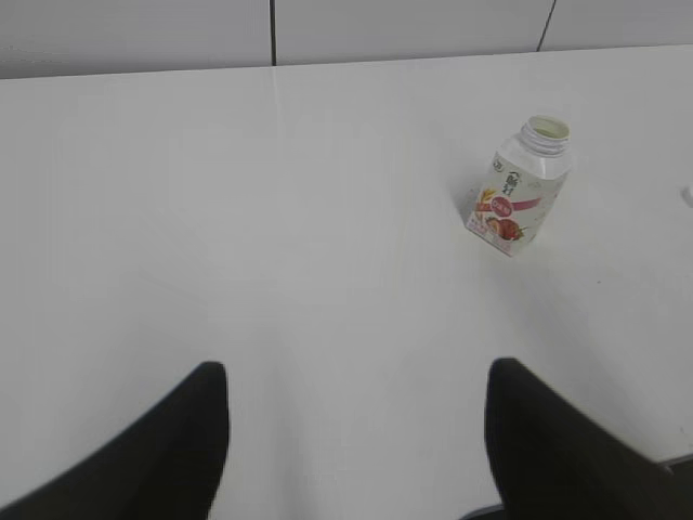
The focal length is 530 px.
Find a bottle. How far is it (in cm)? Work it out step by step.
Pixel: (533, 163)
Endpoints: (492, 243), (554, 118)
Apparent size = √((554 - 492)² + (243 - 118)²) = 140 px
Physical size ≈ 11.9 cm
Depth = focal length × physical size / apparent size = 530 × 11.9 / 140 = 45.0 cm
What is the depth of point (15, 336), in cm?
40.6
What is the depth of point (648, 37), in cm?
77.6
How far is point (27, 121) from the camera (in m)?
0.594
